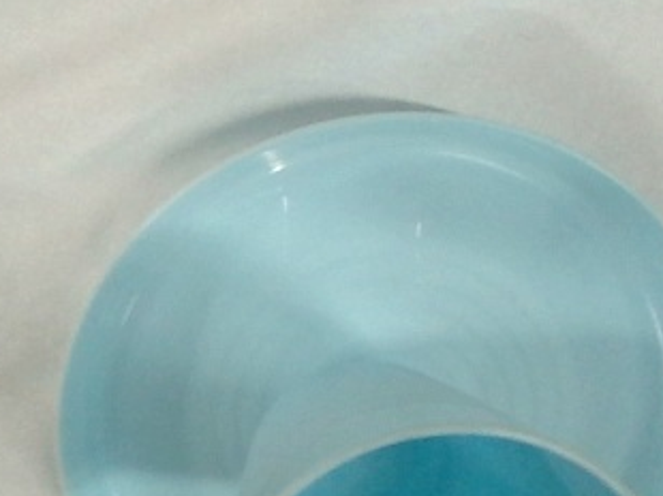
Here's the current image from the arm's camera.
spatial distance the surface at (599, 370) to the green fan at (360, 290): Not in this picture.
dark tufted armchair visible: False.
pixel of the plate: (405, 274)
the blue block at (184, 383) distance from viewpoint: Not found.
